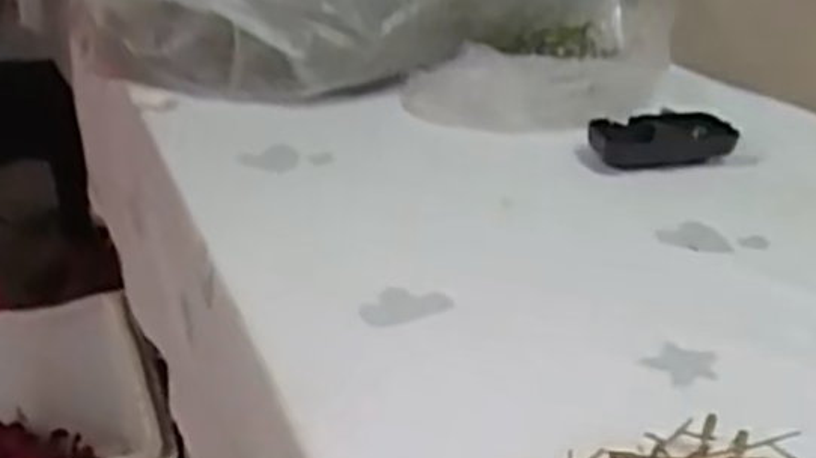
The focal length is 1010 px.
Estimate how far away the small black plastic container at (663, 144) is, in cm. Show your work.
Edges: (591, 149), (738, 131)
Real size ≈ 11.2 cm
Size in the image = sqrt((738 - 591)^2 + (149 - 131)^2) = 148 px
Distance = focal length * real size / size in the image = 1010 * 11.2 / 148 = 76.4 cm
